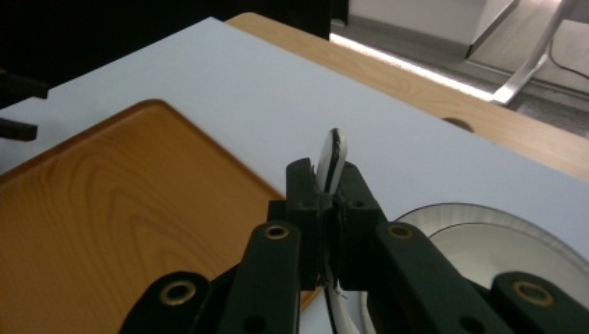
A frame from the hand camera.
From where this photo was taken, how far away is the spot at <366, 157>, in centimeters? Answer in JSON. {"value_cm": 35.8}
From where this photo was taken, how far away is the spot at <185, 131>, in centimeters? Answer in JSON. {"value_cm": 41.2}
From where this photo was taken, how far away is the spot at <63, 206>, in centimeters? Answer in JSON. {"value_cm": 34.4}
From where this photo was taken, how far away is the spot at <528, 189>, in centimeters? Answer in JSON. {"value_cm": 31.0}
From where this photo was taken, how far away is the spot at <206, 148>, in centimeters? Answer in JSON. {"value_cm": 38.7}
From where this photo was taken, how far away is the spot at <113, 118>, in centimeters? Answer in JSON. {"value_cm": 43.1}
